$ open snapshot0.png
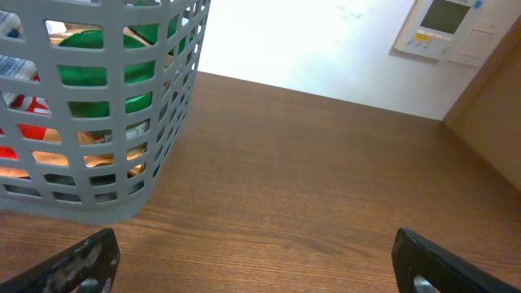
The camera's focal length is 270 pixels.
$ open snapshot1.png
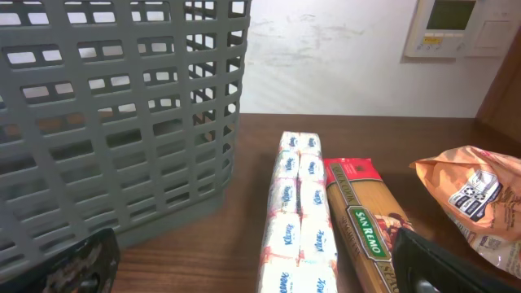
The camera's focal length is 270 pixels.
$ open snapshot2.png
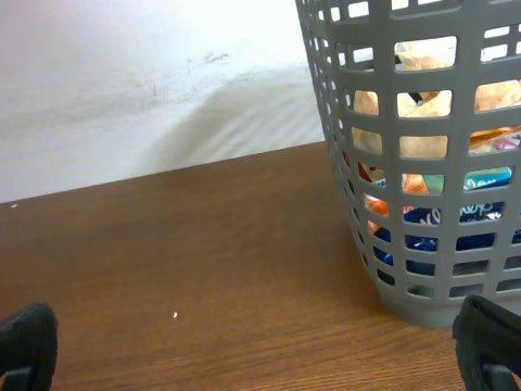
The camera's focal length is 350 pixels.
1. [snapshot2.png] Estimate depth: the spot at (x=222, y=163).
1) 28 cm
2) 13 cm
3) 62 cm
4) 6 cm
3)
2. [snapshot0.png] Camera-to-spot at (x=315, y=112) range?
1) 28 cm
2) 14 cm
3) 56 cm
3)
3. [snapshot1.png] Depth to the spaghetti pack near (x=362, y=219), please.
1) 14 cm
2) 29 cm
2)
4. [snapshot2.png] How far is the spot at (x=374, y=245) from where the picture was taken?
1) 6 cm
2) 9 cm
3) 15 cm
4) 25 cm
4)
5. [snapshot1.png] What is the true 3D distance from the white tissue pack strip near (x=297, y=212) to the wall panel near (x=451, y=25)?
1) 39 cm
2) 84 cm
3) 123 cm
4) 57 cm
4)
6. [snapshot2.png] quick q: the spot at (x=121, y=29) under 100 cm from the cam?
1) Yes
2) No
1)
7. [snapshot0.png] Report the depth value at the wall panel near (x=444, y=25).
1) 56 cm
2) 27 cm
1)
